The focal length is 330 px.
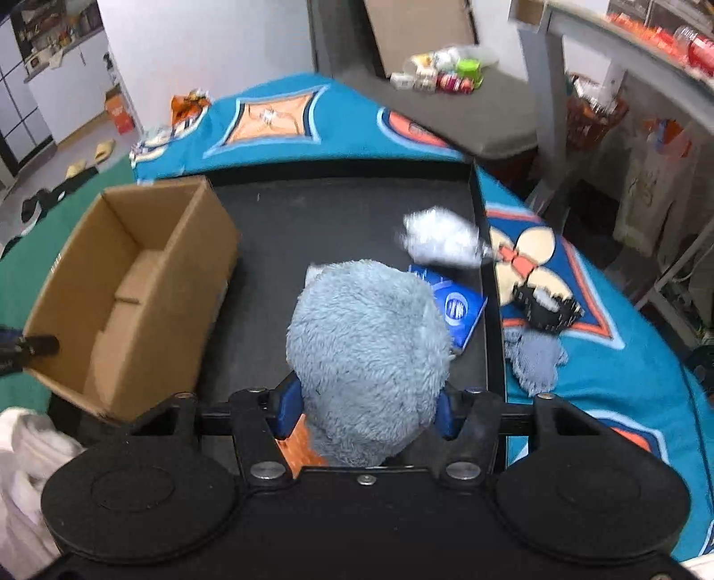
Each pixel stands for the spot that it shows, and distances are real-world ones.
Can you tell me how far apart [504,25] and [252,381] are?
0.945m

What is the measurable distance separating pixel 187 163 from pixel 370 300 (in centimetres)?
47.0

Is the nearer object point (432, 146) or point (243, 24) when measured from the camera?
point (432, 146)

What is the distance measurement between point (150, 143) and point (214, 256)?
44.7 centimetres

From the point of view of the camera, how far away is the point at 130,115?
139.6cm

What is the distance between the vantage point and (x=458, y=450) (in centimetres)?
6.4

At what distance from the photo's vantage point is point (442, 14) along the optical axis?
2.012 ft

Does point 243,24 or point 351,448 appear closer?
point 351,448

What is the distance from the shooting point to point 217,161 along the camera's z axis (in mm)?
429

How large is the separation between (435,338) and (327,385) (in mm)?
43

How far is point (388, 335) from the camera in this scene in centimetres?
11.5

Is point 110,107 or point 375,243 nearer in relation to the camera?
point 375,243

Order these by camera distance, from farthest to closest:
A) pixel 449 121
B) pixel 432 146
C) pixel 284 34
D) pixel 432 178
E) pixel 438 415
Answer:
pixel 284 34 > pixel 449 121 > pixel 432 146 > pixel 432 178 > pixel 438 415

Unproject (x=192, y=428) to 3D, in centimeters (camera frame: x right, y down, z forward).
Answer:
(-4.5, 3.4, 7.2)

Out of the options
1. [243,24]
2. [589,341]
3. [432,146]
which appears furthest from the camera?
[243,24]

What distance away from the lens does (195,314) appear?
23.9cm

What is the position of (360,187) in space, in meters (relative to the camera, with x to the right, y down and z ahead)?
(-0.008, -0.119, 0.360)

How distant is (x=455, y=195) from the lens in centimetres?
34.4

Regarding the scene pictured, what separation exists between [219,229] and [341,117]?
0.302 meters

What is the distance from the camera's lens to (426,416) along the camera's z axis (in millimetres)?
115

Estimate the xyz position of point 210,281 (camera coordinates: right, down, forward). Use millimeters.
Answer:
(-132, -11, 257)

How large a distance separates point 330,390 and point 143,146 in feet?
2.113

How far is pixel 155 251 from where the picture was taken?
30.9 cm
